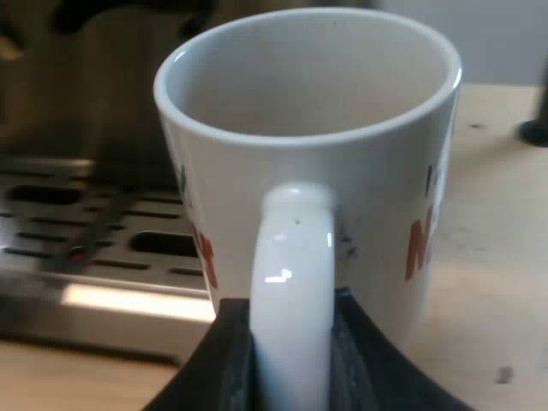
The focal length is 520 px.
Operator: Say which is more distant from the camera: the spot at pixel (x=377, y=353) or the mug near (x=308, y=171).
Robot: the mug near (x=308, y=171)
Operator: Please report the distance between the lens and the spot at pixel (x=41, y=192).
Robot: 14.7 inches
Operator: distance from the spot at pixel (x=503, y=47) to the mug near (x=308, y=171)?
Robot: 24.0 inches
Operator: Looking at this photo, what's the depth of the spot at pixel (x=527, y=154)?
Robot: 19.7 inches
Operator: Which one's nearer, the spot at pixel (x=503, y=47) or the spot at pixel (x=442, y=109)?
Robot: the spot at pixel (x=442, y=109)
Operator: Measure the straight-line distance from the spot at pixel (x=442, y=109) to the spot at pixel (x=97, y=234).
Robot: 10.2 inches
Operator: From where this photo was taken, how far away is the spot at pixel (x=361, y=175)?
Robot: 4.9 inches
